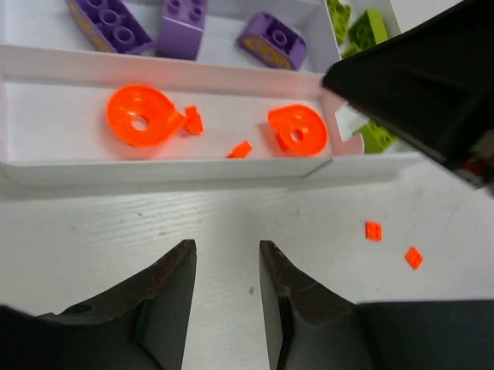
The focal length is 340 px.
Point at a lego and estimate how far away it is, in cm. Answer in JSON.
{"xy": [266, 38], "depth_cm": 29.6}
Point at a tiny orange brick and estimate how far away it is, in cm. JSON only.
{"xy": [413, 257], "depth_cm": 32.2}
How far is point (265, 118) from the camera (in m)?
0.29
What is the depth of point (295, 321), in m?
0.07
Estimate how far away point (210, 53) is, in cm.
28.9
